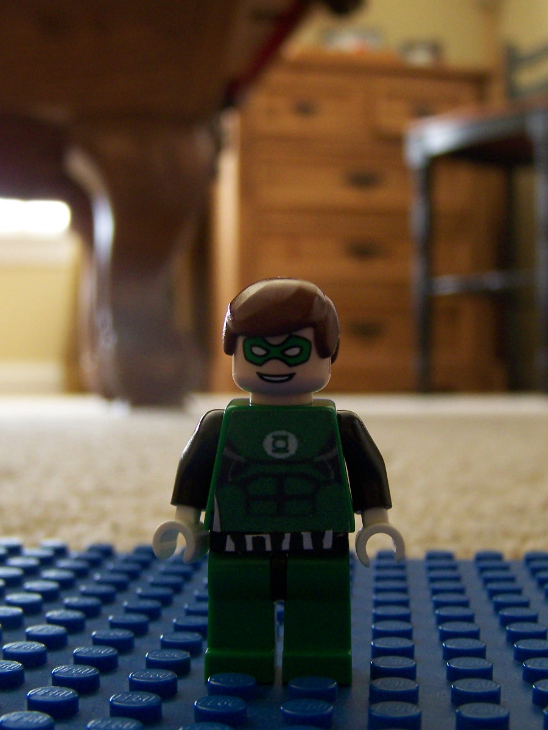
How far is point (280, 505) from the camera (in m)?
0.11
